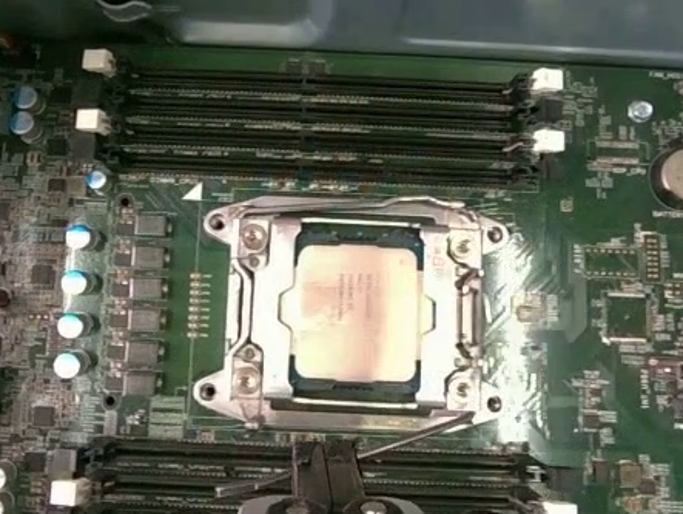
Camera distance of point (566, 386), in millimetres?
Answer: 212 millimetres
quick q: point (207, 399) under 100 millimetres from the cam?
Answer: no
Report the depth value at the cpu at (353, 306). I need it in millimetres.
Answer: 199 millimetres
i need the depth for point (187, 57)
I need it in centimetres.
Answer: 20.7 centimetres
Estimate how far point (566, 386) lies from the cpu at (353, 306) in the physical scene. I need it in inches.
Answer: 3.0 inches
